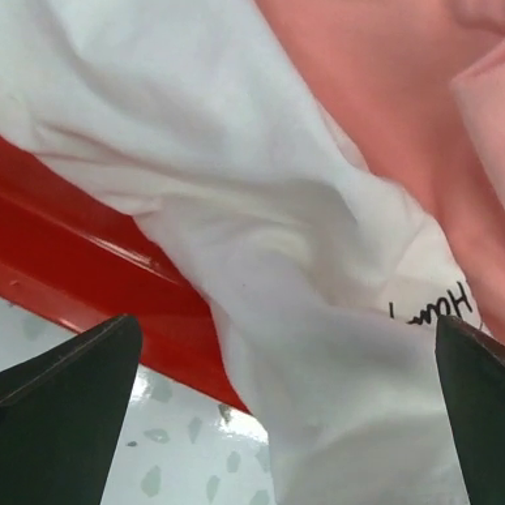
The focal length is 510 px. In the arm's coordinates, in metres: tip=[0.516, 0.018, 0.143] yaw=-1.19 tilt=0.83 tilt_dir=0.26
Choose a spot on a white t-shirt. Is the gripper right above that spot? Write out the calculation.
White t-shirt: pixel (214, 225)
Going straight down, the gripper lands at: (279, 313)
Gap right in the image ≈ -0.022 m
Gap up in the image ≈ 0.029 m
Image right, in the arm's axes = (cos(yaw), sin(yaw)) = (cos(-1.19), sin(-1.19)) = (0.372, -0.928)
Image up, in the arm's axes = (-sin(yaw), cos(yaw)) = (0.928, 0.372)
Move = gap right × image right + gap up × image up = -0.022 × (0.372, -0.928) + 0.029 × (0.928, 0.372) = (0.019, 0.031) m
Goal = tip + move = (0.516, 0.018) + (0.019, 0.031) = (0.535, 0.049) m
Length of the move = √(0.019² + 0.031²) = 0.036 m
Lined up (within 0.02 m)? 0.036 ≥ 0.02, so no
